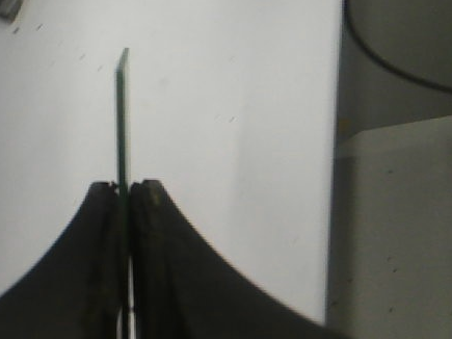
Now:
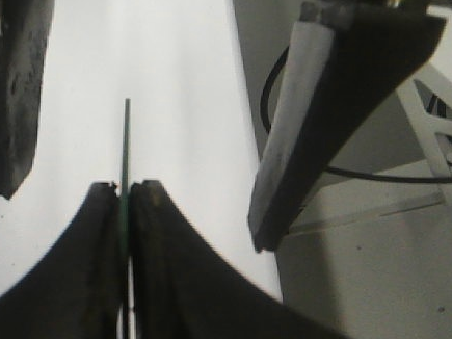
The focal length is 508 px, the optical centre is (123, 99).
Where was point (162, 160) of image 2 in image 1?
out of view
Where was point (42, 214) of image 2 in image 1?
[134, 0]
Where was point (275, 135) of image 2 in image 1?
moved
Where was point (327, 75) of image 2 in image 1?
moved
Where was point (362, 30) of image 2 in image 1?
moved
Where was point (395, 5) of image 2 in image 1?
out of view
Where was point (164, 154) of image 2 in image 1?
out of view
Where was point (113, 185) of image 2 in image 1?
on the gripper
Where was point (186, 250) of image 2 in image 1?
on the gripper
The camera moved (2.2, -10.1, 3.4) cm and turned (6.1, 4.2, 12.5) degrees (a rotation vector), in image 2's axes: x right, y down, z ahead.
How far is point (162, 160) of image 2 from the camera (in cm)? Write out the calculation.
Same point in image 1: out of view, so can't triangulate
Depth by eye ≈ 33.8 cm
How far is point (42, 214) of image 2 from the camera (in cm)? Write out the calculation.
Same point in image 1: (134, 0)
Lens distortion: small
Without the rotation = (134, 0) rotated by (-6.1, -4.2, -12.5) degrees = (82, 59)
Disparity in y = 59 - 214 = -155 px
Pixels from centre = 59 - 99 = -40 px
Depth = (focal length * move down - pixels from centre * move ahead) / disparity = (508 * (-10.1) - (-40) * 3.4) / (-155) = (-5130.8 - (-136)) / (-155) = -4994.8 / (-155) = 32.2 cm
